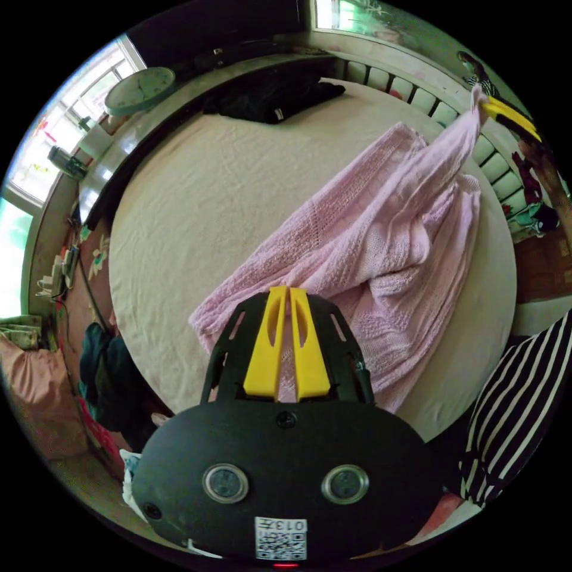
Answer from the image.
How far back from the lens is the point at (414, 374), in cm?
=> 16.5 centimeters
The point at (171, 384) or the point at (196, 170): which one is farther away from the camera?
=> the point at (196, 170)
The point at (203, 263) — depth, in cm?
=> 21.0 centimeters
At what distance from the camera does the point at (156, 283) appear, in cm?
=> 21.1 centimeters
